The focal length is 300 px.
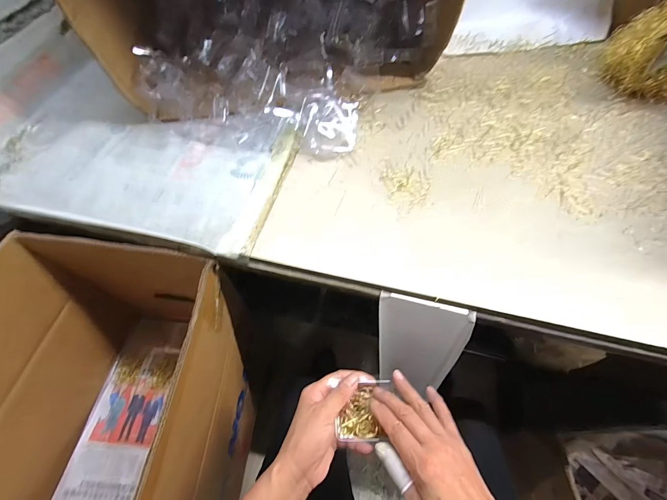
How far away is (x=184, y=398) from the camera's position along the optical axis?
36.2 centimetres

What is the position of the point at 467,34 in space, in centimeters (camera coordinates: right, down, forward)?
(30.9, -49.8, 70.1)

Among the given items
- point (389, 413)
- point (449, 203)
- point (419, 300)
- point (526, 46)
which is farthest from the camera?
point (526, 46)

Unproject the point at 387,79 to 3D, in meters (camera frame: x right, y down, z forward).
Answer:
(0.107, -0.338, 0.601)

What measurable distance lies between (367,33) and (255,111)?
0.259 m

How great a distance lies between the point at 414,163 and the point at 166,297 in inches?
22.61

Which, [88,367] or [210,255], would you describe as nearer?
[210,255]

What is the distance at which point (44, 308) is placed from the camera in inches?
19.97

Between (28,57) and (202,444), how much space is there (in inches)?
28.03

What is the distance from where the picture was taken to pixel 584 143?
1.668 ft

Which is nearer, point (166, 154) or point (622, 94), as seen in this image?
point (166, 154)

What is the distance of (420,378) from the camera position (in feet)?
1.292

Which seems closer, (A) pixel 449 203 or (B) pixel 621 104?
(A) pixel 449 203

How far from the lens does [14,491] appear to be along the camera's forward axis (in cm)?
48.0

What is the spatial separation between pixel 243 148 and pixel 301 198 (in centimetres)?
14.8

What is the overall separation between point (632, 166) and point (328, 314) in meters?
0.870

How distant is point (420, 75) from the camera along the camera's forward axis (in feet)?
1.976

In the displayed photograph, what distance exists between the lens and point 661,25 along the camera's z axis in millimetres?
525

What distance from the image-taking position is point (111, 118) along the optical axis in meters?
0.542

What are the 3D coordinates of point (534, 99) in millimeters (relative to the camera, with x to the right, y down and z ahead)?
(383, -286, 578)

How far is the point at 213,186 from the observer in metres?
0.468

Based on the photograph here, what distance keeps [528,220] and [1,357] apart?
79.4 cm

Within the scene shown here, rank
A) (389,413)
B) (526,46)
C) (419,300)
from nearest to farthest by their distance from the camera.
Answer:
(389,413) < (419,300) < (526,46)
